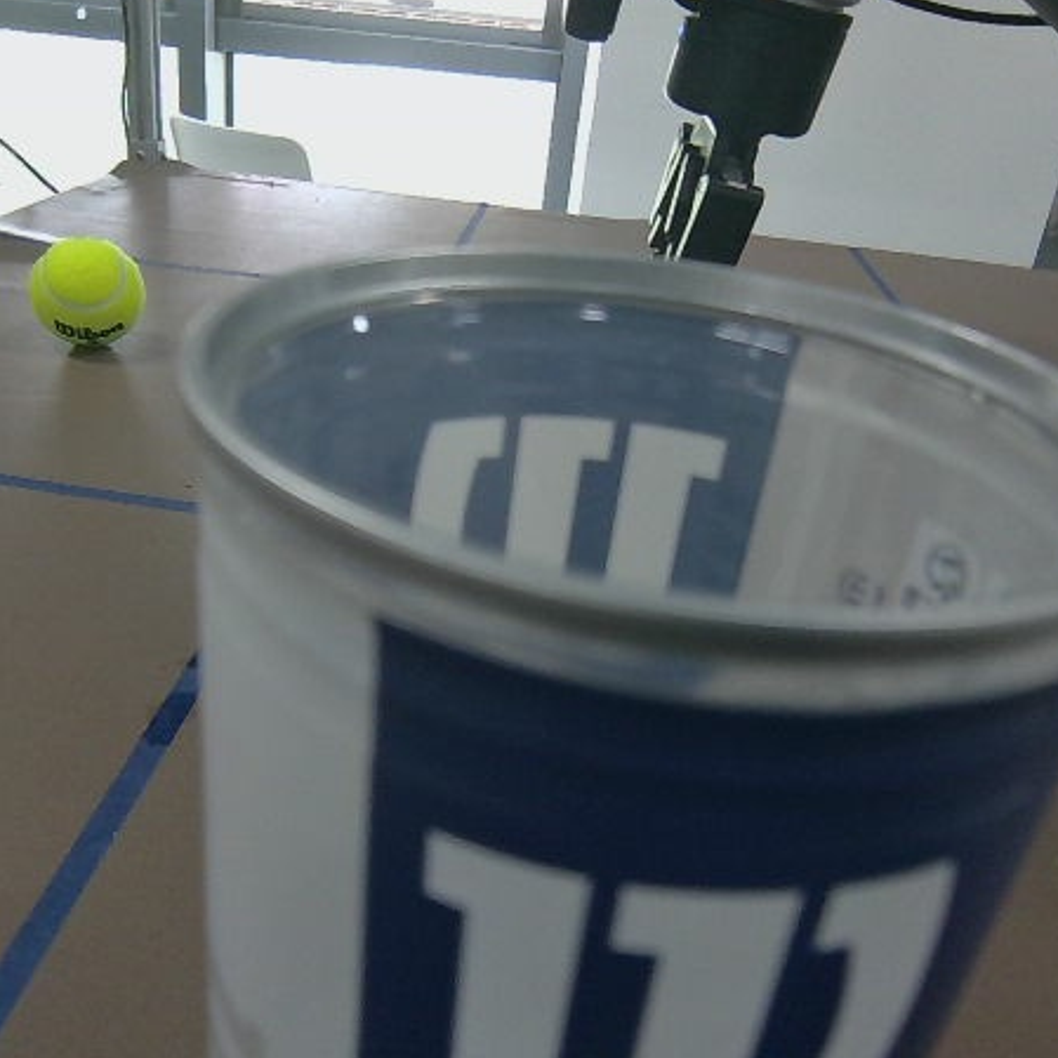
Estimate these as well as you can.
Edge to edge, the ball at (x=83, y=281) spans 2.7 inches.
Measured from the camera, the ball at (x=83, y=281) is 26.1 inches away.
